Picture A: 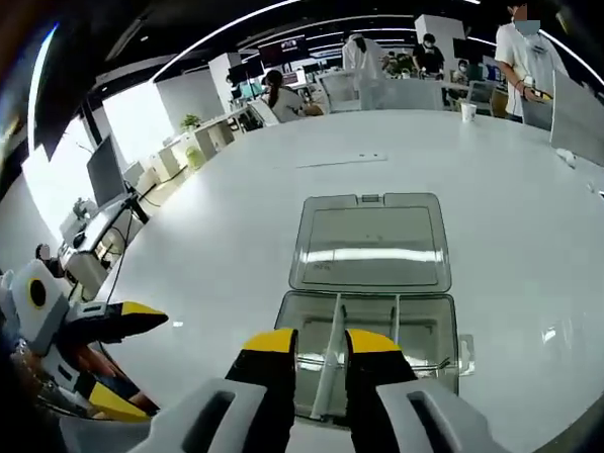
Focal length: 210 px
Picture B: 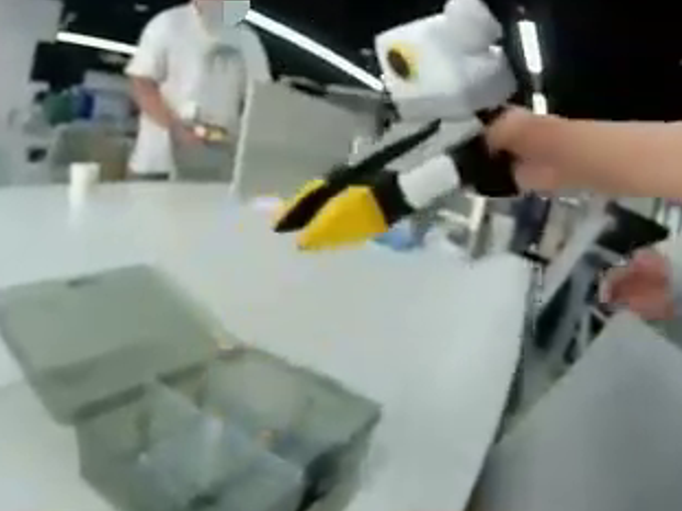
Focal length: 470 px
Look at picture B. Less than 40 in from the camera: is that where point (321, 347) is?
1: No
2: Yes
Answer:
2
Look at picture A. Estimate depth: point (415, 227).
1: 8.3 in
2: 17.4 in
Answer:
1
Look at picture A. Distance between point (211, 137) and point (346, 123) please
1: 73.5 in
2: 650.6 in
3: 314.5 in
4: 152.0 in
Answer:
4
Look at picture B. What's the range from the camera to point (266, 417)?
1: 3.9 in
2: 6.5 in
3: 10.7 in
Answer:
3
